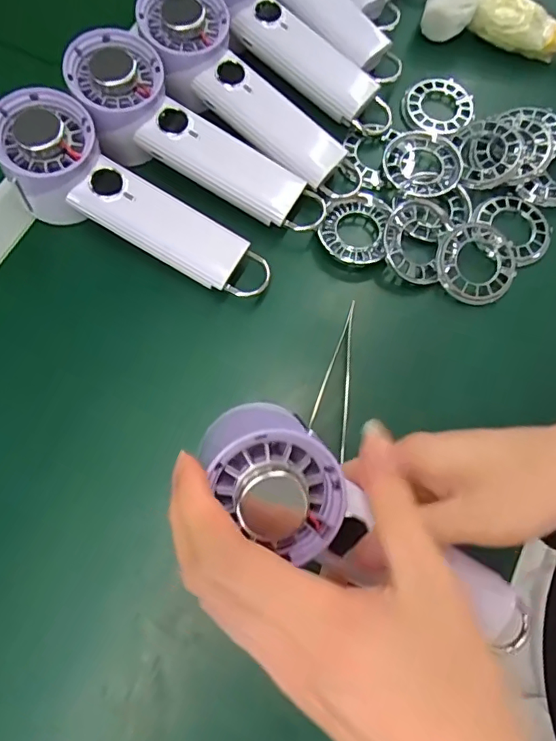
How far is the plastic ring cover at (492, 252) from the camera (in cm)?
36.6
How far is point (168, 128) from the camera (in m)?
0.338
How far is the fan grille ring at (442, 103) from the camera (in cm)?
41.3
